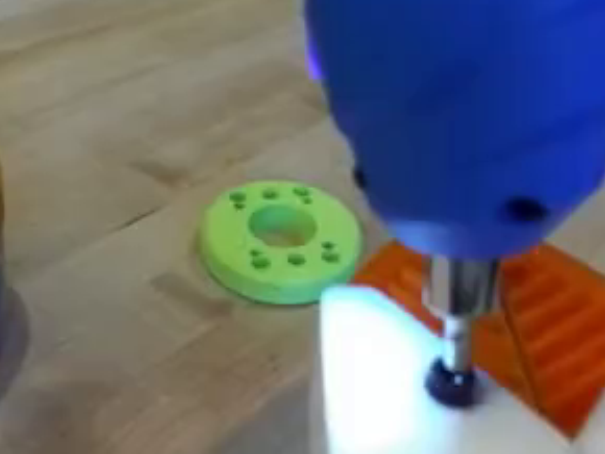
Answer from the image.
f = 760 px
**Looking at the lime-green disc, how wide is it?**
8.8 cm

